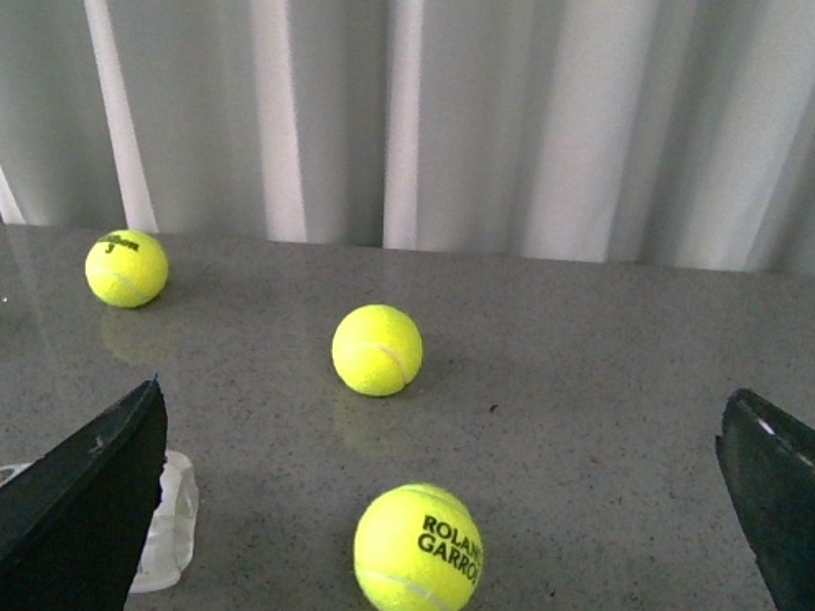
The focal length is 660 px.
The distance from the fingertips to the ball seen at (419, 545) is 0.241 m.
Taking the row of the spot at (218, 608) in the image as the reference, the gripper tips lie above it.
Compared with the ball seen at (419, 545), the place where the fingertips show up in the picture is higher.
